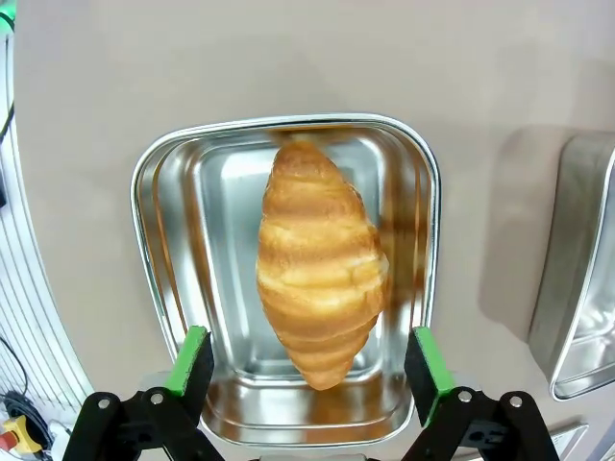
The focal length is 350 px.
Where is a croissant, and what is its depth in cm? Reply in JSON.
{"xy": [317, 259], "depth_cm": 15.6}
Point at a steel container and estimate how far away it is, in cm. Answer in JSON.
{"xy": [159, 220], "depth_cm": 15.0}
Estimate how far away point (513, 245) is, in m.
0.197
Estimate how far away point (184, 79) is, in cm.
17.0
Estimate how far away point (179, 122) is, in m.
0.178
